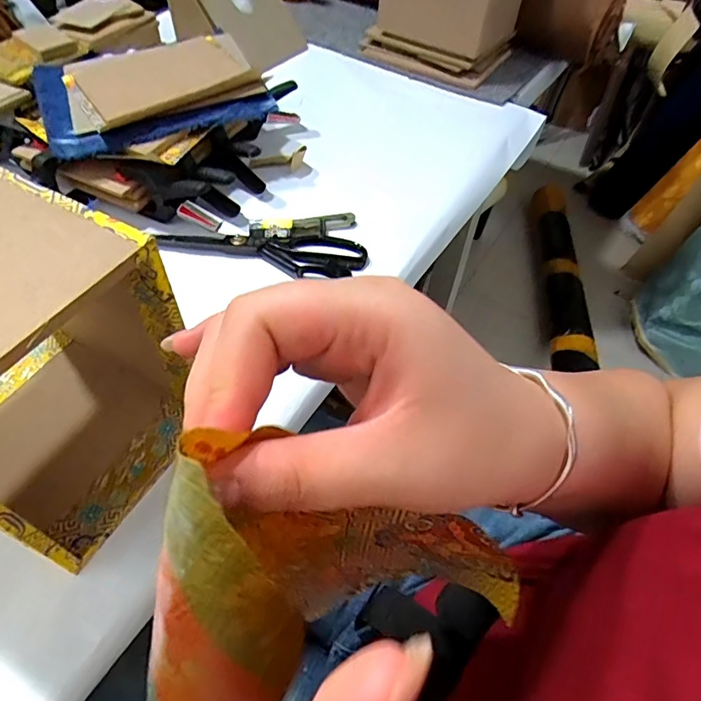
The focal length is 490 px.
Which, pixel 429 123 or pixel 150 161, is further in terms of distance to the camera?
pixel 429 123

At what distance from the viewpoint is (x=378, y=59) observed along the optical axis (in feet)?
2.647

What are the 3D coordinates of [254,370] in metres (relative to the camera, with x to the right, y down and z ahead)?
(-0.027, 0.006, 0.138)

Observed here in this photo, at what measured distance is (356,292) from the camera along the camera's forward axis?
5.74 inches

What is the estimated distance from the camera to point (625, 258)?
159.3 centimetres

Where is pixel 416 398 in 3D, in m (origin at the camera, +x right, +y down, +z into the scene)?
(0.020, 0.015, 0.147)

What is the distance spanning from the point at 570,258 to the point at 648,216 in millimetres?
363

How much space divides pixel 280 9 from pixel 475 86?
1.165 feet

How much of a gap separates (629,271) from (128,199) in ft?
5.043

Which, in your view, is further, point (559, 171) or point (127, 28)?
point (559, 171)

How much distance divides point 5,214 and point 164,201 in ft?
0.829

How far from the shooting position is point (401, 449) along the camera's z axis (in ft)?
0.479

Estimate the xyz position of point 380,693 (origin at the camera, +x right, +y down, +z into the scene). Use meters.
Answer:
(0.005, 0.063, 0.090)

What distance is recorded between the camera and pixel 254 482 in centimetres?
13.1

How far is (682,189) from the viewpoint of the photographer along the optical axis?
149.8cm

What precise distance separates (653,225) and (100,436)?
1.691m

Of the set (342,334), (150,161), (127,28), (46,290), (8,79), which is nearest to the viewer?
(342,334)

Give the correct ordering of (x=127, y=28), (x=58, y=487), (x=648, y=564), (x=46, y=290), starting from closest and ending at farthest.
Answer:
(x=648, y=564)
(x=46, y=290)
(x=58, y=487)
(x=127, y=28)

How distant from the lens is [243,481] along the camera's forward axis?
0.131 meters

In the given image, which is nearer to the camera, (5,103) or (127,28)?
(5,103)

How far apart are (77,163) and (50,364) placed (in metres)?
0.227

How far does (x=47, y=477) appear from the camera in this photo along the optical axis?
14.04 inches

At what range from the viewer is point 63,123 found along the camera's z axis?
0.520 m
